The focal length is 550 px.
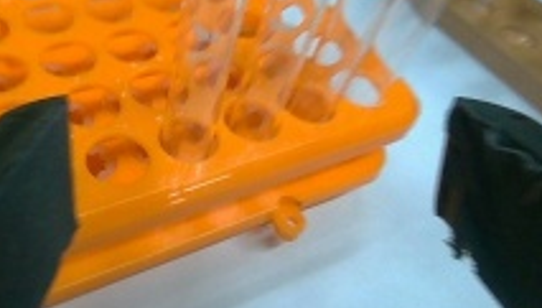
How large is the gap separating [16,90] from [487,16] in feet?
0.842

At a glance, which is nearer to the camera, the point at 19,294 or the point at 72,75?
the point at 19,294

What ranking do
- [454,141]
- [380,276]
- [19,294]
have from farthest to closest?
[380,276] → [454,141] → [19,294]

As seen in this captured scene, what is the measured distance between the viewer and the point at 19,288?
0.073 meters

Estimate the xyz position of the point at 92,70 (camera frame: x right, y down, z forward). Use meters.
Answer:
(-0.058, -0.027, 0.172)

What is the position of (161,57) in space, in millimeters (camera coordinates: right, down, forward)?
(-38, -33, 185)

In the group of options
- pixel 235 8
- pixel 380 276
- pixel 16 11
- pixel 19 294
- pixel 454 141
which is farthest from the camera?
pixel 380 276

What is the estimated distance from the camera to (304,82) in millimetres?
176

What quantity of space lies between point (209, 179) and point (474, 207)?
0.269 feet

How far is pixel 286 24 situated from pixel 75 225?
0.280 ft

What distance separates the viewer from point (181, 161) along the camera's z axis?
0.158 m

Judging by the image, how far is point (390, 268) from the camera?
0.213 meters

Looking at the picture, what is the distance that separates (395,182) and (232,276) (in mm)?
85

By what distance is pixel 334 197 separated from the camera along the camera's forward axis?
22.7 centimetres

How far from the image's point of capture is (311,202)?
0.202 metres

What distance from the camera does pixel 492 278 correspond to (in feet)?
0.296

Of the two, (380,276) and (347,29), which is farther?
(380,276)

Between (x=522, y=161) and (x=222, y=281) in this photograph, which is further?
(x=222, y=281)

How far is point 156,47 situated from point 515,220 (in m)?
0.136

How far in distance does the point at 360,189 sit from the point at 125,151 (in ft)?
0.354

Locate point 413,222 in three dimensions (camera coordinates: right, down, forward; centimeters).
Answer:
(5.5, 2.7, 22.9)

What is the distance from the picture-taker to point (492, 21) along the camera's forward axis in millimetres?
313

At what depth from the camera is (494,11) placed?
1.055 feet
